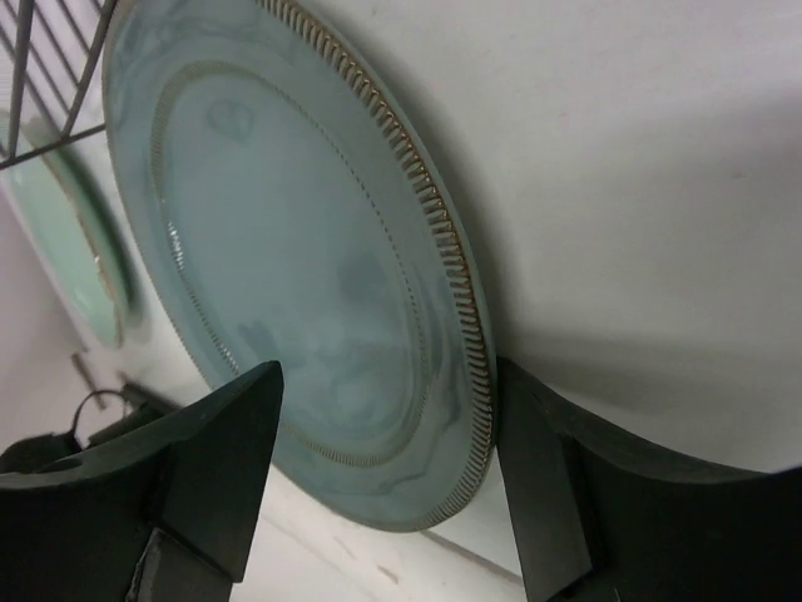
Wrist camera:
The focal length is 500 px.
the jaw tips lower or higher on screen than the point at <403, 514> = higher
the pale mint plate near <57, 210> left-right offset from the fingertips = left: 284 mm
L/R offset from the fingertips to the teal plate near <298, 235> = left: 30 mm
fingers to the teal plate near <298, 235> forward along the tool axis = 47 mm
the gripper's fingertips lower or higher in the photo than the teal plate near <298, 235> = lower
